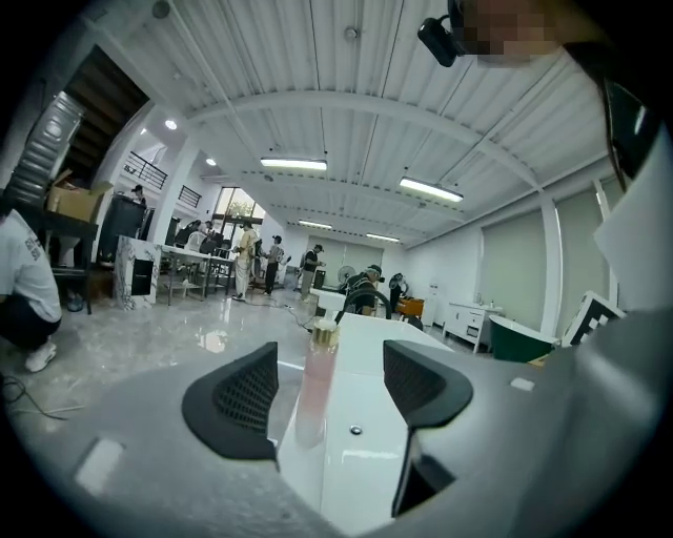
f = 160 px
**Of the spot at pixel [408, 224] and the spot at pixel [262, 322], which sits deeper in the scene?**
The spot at pixel [408, 224].

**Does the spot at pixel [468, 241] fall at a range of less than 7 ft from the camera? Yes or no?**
No.

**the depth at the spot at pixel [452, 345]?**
About 8.2 ft.

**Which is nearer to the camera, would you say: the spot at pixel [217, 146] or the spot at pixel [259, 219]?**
The spot at pixel [217, 146].

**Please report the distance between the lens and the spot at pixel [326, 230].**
About 17.5 ft.

